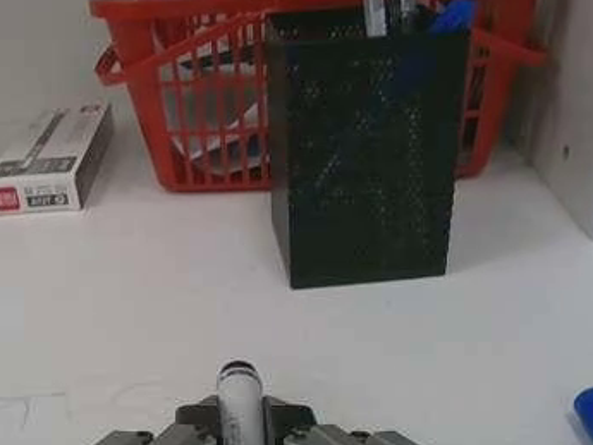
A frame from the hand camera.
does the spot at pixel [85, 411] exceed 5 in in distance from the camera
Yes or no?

yes

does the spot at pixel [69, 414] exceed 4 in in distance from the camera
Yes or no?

yes

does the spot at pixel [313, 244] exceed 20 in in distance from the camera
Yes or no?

no

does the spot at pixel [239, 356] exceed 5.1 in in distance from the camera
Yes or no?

yes

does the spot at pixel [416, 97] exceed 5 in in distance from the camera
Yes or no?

yes

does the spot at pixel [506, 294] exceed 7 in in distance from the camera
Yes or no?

yes

